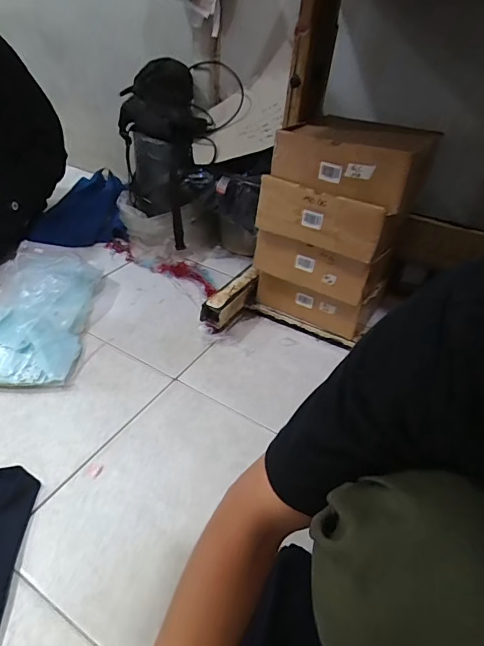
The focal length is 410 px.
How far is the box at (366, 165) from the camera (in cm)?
79.7
